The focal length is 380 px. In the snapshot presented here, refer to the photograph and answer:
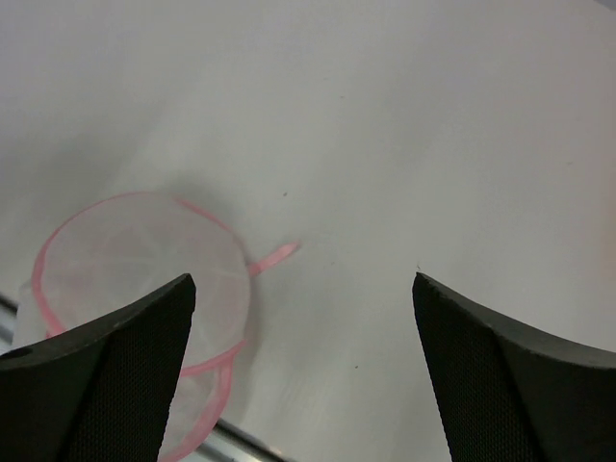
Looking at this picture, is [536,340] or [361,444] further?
[361,444]

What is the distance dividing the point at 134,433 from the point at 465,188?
0.399 metres

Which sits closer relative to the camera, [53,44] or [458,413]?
[458,413]

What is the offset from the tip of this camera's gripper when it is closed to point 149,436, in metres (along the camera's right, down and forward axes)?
(-0.043, 0.038, -0.042)

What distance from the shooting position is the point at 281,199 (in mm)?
380

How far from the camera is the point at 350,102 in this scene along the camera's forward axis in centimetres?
42.5

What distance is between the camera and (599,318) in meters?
0.393

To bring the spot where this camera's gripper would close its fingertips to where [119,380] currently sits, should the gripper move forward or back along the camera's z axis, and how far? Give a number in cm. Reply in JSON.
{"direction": "back", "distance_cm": 5.9}

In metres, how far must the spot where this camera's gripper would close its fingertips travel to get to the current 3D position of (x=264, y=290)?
0.209

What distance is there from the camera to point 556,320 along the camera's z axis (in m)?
0.386

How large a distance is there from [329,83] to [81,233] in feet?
0.981

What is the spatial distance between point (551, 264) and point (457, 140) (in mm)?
170

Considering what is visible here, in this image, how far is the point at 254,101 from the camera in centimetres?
40.7

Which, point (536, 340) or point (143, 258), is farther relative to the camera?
point (143, 258)

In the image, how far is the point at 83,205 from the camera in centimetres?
35.0

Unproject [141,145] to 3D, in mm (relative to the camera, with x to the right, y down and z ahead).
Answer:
(-165, -86, 375)

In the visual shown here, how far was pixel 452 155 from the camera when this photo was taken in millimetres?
424

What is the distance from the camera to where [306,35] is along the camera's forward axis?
44.3 centimetres

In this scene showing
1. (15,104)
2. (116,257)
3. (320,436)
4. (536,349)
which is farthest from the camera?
(15,104)

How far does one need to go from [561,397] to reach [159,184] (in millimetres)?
364

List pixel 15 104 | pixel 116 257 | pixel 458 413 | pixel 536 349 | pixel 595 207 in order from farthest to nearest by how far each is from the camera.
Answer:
1. pixel 595 207
2. pixel 15 104
3. pixel 116 257
4. pixel 458 413
5. pixel 536 349

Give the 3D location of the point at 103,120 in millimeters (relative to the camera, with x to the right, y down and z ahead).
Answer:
(-205, -112, 377)

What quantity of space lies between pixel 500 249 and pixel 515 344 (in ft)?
1.168

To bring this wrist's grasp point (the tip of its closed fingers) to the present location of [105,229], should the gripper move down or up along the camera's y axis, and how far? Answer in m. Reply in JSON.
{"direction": "up", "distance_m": 0.023}

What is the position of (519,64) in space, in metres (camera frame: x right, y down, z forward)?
(0.274, -0.216, 0.479)

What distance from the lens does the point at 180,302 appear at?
5.24 inches

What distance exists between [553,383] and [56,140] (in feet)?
1.415
